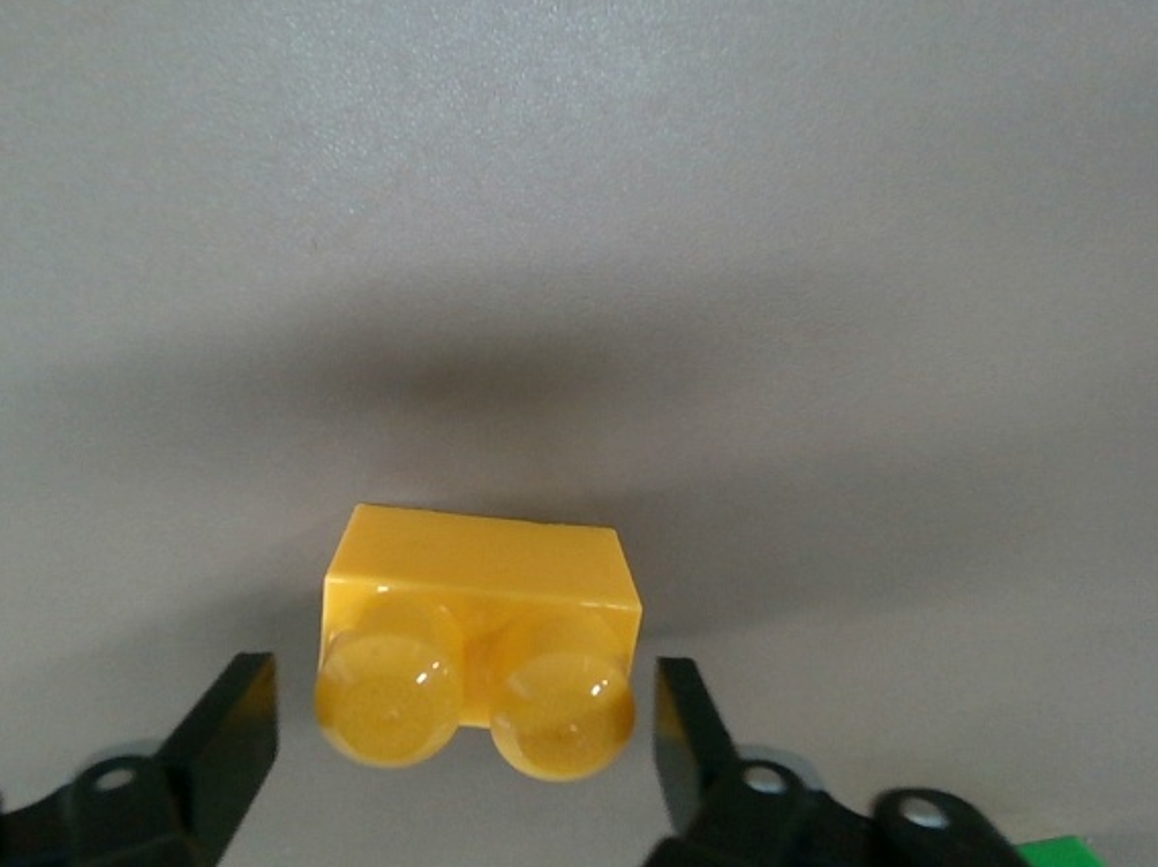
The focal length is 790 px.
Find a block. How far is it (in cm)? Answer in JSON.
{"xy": [498, 624], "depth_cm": 15.1}
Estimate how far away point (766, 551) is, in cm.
19.1
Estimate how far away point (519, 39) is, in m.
0.16
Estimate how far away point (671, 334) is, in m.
0.18
